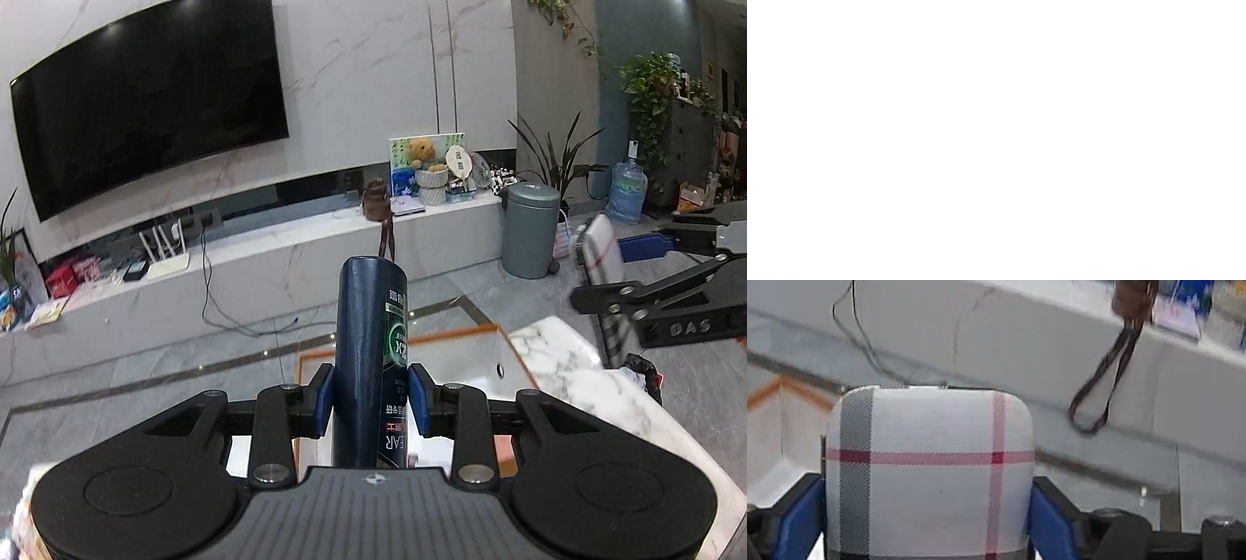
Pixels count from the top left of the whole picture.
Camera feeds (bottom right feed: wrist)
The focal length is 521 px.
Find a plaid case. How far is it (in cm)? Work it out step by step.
Pixel: (929, 494)
Endpoints: (826, 501), (1029, 501)
Apparent size = 1029 − 826 = 203 px
Actual size ≈ 5.0 cm
Depth = focal length × actual size / apparent size = 521 × 5.0 / 203 = 12.8 cm
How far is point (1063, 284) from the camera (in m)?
1.384
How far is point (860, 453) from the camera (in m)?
0.124
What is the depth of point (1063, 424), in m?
1.354
